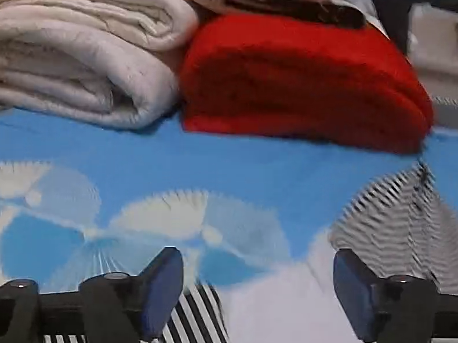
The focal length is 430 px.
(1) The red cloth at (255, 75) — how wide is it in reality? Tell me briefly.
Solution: 9.9 inches, roughly.
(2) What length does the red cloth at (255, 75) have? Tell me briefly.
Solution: About 21.2 inches.
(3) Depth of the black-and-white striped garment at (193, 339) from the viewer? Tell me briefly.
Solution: Maybe 16.8 inches.
